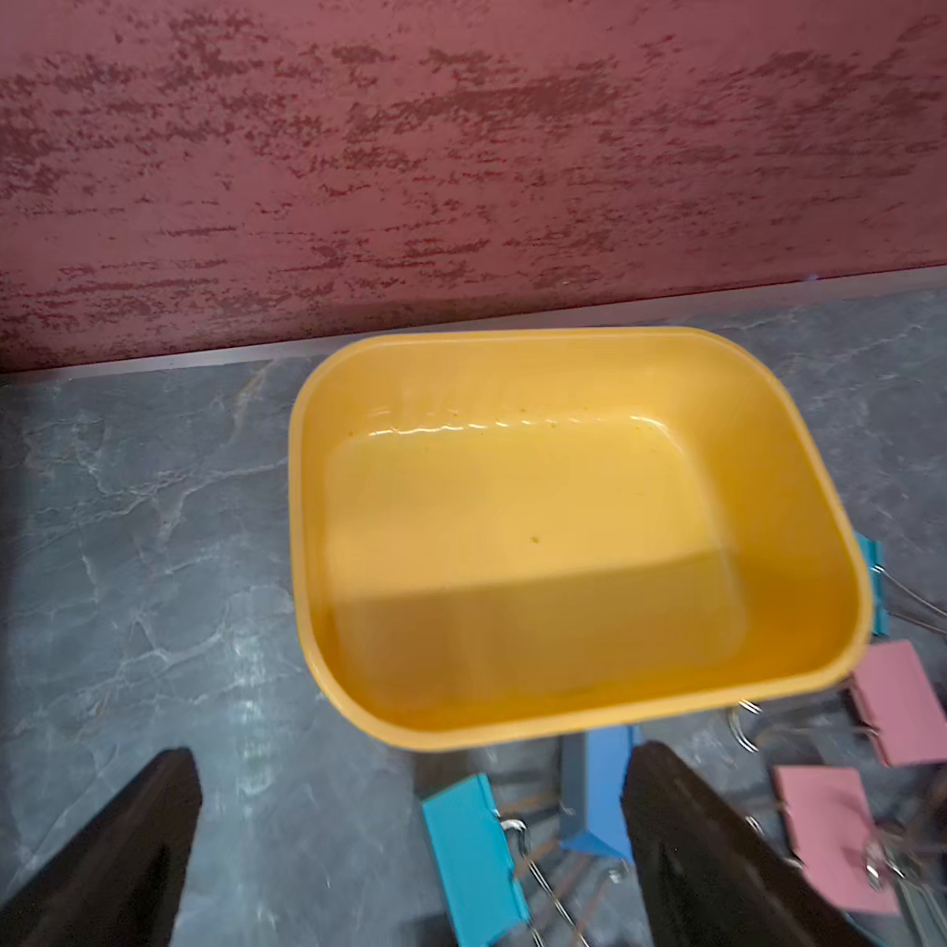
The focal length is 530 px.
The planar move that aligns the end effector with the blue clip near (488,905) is 3.0 centimetres to the right and 14.8 centimetres down.
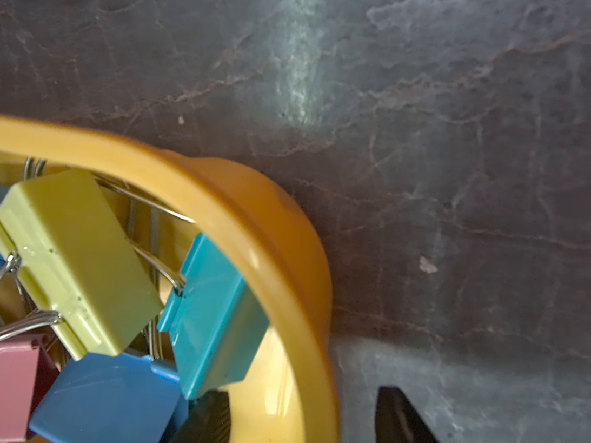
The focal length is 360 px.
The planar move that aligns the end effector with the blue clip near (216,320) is 2.4 centimetres to the left and 1.5 centimetres up.
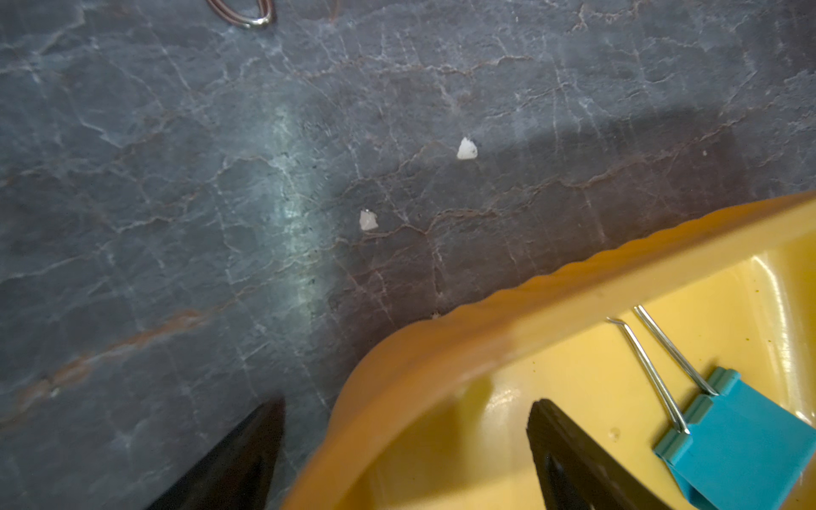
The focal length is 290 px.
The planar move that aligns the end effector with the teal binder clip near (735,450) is 14.0 centimetres to the right and 3.7 centimetres down.
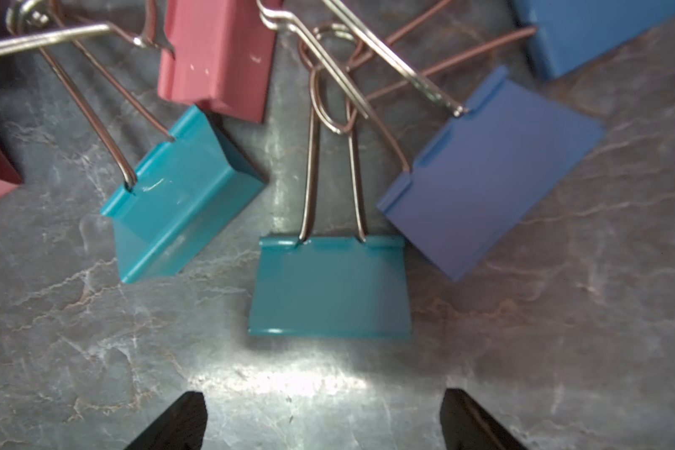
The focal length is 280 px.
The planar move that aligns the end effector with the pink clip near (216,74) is 3.2 centimetres to the left and 9.4 centimetres up.
